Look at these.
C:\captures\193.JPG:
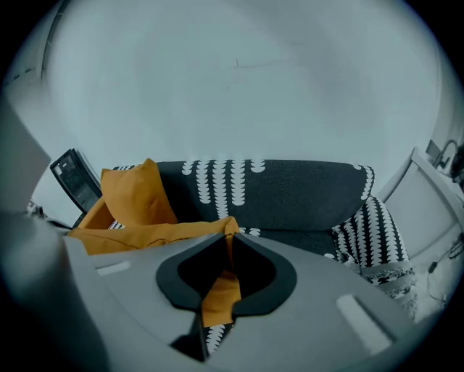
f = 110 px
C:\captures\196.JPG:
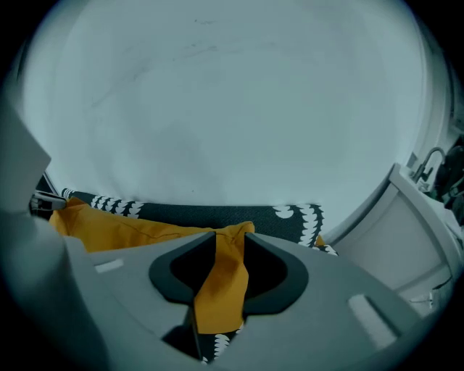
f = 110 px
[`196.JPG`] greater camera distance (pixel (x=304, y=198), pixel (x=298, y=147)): pixel (x=304, y=198)
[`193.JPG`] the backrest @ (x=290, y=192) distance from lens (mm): 336
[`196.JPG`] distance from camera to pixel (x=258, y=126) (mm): 156
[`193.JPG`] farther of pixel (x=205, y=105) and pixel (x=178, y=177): pixel (x=178, y=177)
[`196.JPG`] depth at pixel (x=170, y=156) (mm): 186
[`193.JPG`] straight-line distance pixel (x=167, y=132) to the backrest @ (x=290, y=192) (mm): 494
